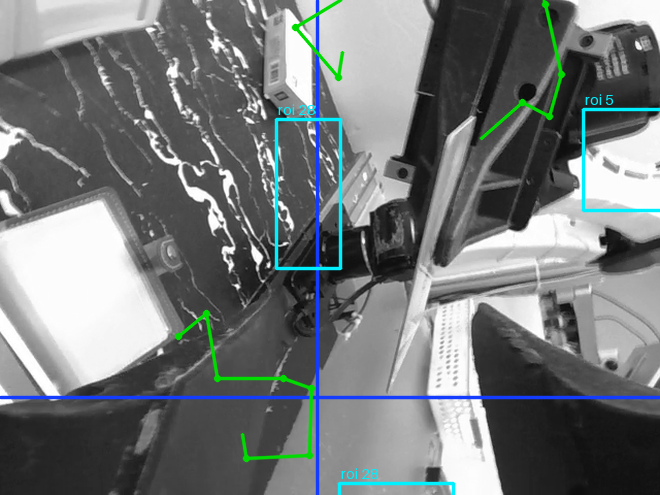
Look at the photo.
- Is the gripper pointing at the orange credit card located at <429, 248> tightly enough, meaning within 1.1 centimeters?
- no
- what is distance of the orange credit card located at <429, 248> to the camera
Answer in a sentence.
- The orange credit card located at <429, 248> is at a depth of 16.6 centimeters.
